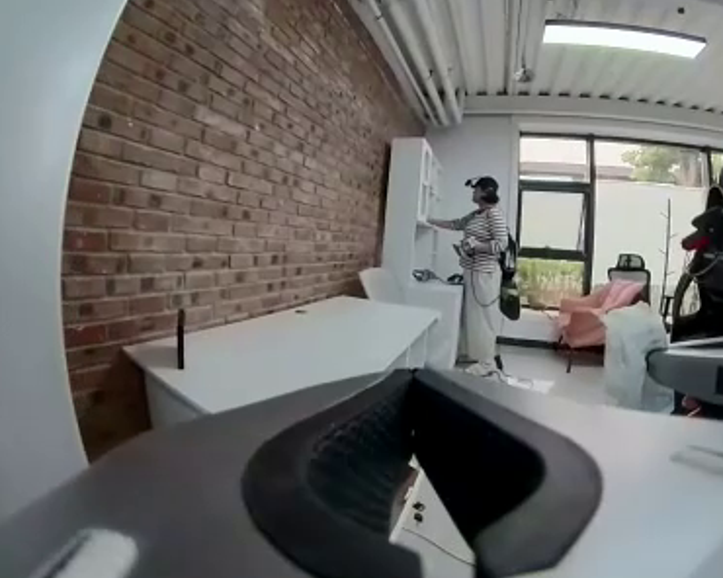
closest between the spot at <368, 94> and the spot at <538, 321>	the spot at <368, 94>
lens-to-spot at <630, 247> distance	268 centimetres
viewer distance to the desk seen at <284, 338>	102 centimetres
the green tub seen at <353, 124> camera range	not in view
